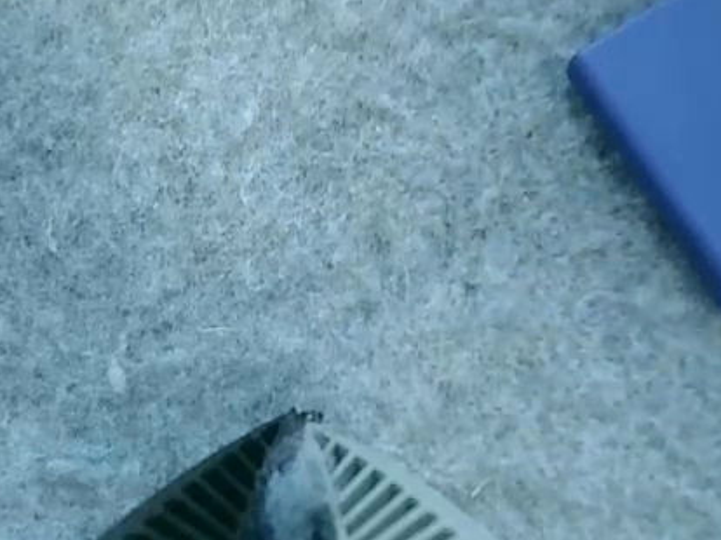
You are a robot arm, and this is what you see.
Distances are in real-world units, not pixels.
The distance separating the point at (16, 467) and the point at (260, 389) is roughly 4.9 centimeters.
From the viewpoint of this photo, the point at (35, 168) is 14.6 centimeters away.
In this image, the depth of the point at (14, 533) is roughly 13.7 centimeters.
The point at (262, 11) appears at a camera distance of 14.1 centimeters.
